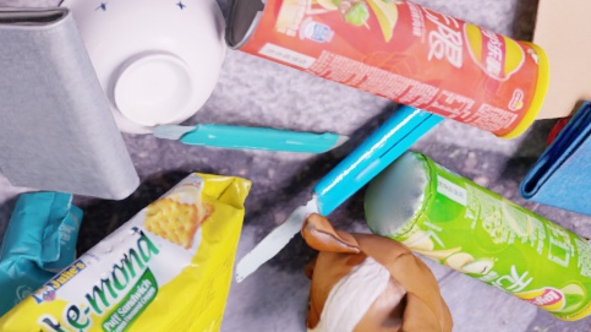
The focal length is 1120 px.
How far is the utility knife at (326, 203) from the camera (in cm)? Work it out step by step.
Opposite edges: (234, 272), (425, 110)
True span across the view ~ 18.0 cm
Span in pixels = sqrt((425 - 234)**2 + (272 - 110)**2) = 250 px
Distance = focal length * true span / span in pixels = 1120 * 18.0 / 250 = 80.6 cm
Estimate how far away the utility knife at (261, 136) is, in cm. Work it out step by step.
Opposite edges: (152, 130), (342, 143)
True span across the view ~ 12.9 cm
Span in pixels = sqrt((342 - 152)**2 + (143 - 130)**2) = 190 px
Distance = focal length * true span / span in pixels = 1120 * 12.9 / 190 = 76.0 cm
